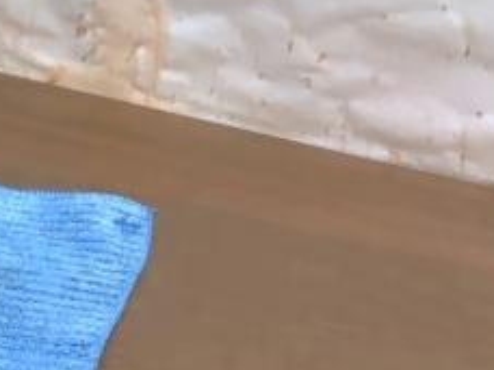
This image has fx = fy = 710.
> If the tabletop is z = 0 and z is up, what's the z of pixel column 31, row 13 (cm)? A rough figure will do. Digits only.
5
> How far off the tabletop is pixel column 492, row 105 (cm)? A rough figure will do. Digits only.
7
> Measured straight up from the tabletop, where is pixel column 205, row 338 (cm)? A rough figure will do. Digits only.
0
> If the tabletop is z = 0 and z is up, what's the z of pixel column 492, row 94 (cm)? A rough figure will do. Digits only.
8
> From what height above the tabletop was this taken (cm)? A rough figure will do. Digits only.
25
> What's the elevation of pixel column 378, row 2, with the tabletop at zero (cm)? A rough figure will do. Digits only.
13
